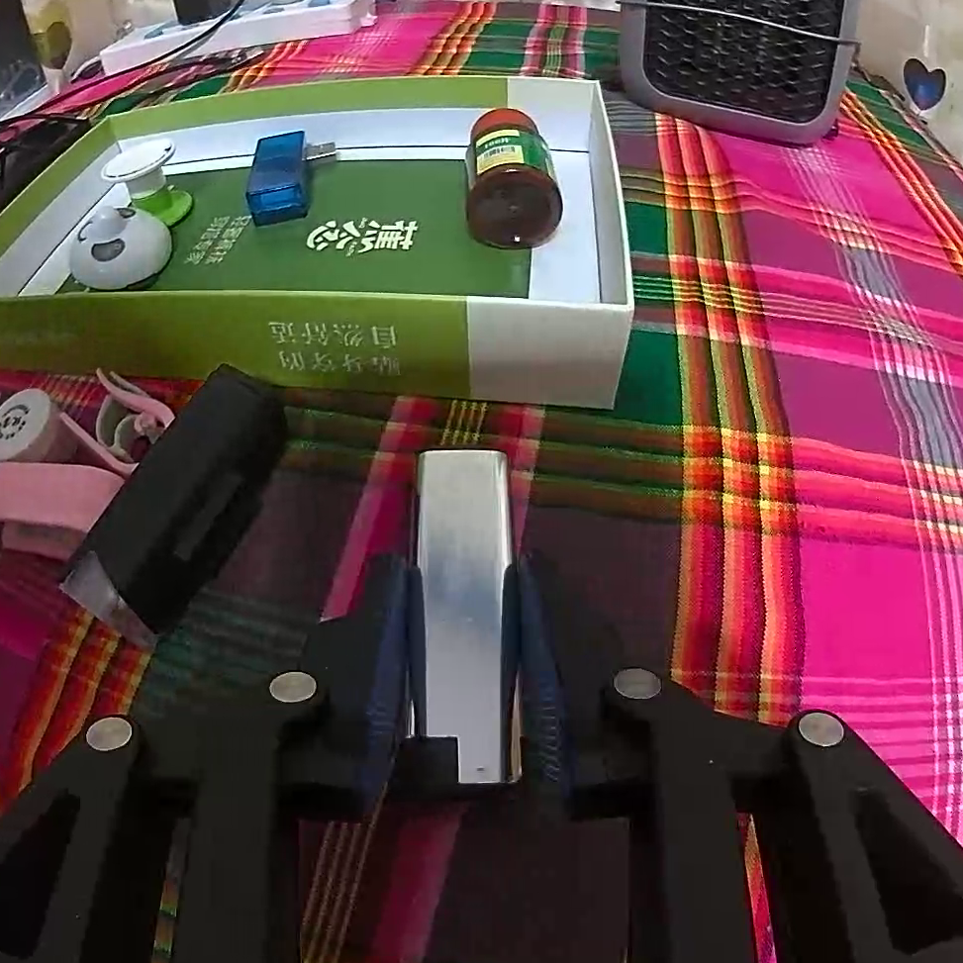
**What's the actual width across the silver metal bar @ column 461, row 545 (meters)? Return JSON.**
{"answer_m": 0.016}

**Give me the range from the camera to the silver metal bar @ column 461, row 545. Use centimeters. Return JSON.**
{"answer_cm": 12.5}

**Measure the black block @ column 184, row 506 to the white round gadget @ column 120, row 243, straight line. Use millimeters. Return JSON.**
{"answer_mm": 128}

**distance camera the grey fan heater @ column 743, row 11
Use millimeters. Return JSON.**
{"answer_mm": 209}

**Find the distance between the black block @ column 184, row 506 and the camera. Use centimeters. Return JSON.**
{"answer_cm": 11.7}

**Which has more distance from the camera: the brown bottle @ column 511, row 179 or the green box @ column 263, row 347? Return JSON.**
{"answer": "brown bottle"}

